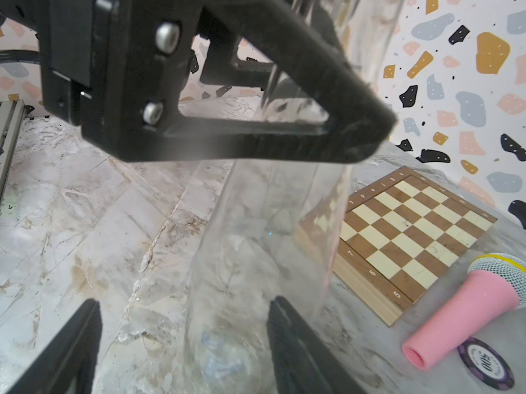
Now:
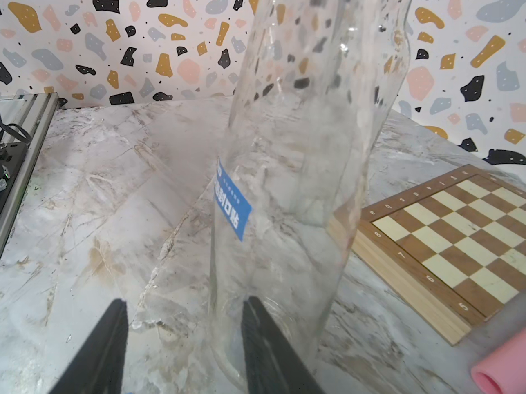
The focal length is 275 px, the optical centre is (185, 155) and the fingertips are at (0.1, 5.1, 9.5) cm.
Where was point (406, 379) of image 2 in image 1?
[353, 359]
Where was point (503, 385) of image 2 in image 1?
[425, 355]
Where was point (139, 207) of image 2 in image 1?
[118, 220]
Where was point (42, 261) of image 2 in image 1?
[24, 283]
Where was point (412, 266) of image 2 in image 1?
[358, 263]
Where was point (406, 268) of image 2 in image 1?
[354, 264]
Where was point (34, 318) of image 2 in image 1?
[22, 341]
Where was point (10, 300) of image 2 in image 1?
out of view
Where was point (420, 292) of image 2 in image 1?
[364, 285]
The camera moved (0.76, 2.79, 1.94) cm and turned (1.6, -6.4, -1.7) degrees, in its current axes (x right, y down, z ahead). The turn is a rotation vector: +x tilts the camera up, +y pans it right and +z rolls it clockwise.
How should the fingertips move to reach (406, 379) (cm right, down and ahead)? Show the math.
In image 1: (353, 359)
Lens distortion: small
With the camera's turn undone = (353, 359) rotated by (-1.6, 6.4, 1.7) degrees = (396, 394)
Disparity in y = 394 - 379 = 15 px
Pixels from centre = 394 - 155 = 239 px
Depth = (focal length * move down - pixels from centre * move ahead) / disparity = (275 * 2.79 - 239 * 1.94) / 15 = (767.25 - 463.66) / 15 = 303.59 / 15 = 20.2 cm
Right of the camera: about 16.3 cm
Down from the camera: about 15.4 cm
From the fingertips = (right, down, depth) - fingertips = (16.3, 15.4, 20.2) - (0.1, 5.1, 9.5) = (16.2, 10.3, 10.7) cm
Between the fingers? no
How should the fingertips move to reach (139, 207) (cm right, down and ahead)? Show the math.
In image 1: (118, 220)
Lens distortion: small
With the camera's turn undone = (118, 220) rotated by (-1.6, 6.4, 1.7) degrees = (147, 225)
Disparity in y = 225 - 207 = 18 px
Pixels from centre = 225 - 155 = 70 px
Depth = (focal length * move down - pixels from centre * move ahead) / disparity = (275 * 2.79 - 70 * 1.94) / 18 = (767.25 - 135.8) / 18 = 631.45 / 18 = 35.1 cm
Right of the camera: about -5.8 cm
Down from the camera: about 6.1 cm
From the fingertips = (right, down, depth) - fingertips = (-5.8, 6.1, 35.1) - (0.1, 5.1, 9.5) = (-5.9, 1.0, 25.6) cm
Between the fingers? no
